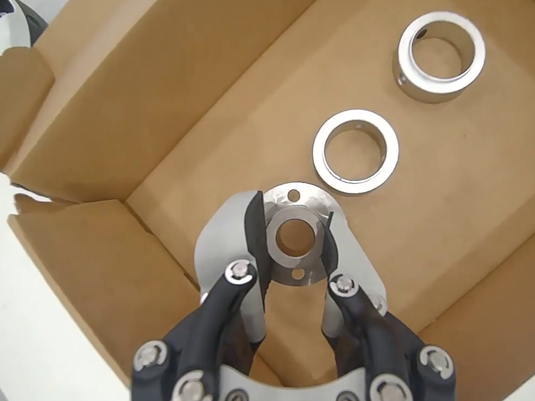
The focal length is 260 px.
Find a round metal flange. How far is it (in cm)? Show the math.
Location: (447, 26)
Opposite edges: (426, 101), (454, 13)
Size in pixels = √((454 − 426)² + (101 − 13)²) = 92 px
True size ≈ 5.2 cm
Distance = focal length × true size ÷ size in pixels = 260 × 5.2 ÷ 92 = 14.7 cm
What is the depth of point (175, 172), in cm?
18.5
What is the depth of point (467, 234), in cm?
15.5
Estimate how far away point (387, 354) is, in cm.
6.7
